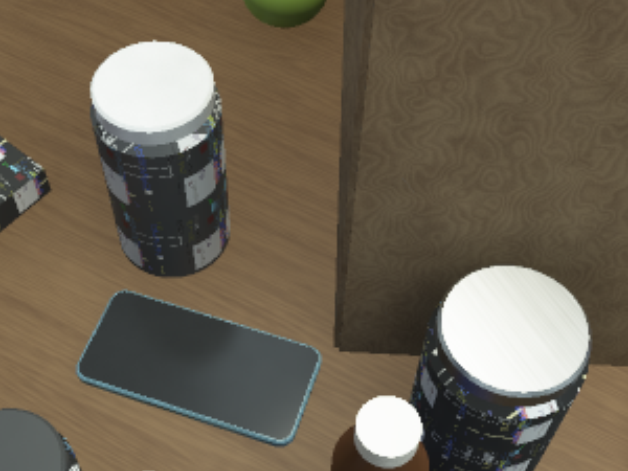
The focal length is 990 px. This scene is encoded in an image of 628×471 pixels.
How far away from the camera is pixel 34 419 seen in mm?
472

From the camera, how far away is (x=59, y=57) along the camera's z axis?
78.5cm

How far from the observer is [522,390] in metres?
0.485

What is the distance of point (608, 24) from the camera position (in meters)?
0.406

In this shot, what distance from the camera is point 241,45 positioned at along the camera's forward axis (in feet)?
2.616

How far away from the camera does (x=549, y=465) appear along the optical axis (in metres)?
0.599

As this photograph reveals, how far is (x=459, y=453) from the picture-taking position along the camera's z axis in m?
0.545
